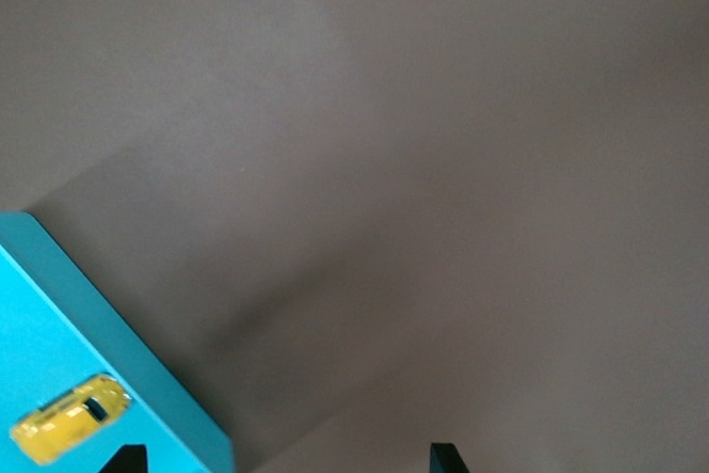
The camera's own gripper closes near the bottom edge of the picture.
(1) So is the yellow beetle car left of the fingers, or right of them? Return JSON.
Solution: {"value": "left"}
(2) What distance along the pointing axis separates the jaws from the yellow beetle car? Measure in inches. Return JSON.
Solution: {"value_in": 10.2}
